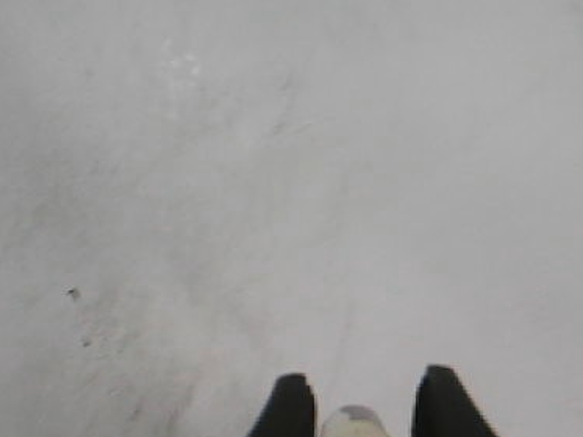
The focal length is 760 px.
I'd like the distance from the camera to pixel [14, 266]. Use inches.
11.5 inches
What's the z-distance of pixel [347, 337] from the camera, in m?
0.246 meters
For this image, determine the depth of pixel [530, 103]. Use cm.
24.9 centimeters
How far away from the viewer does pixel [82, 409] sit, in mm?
268 millimeters
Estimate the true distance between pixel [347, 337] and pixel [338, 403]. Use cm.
2.1 centimeters
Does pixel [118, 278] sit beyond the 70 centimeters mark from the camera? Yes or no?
No
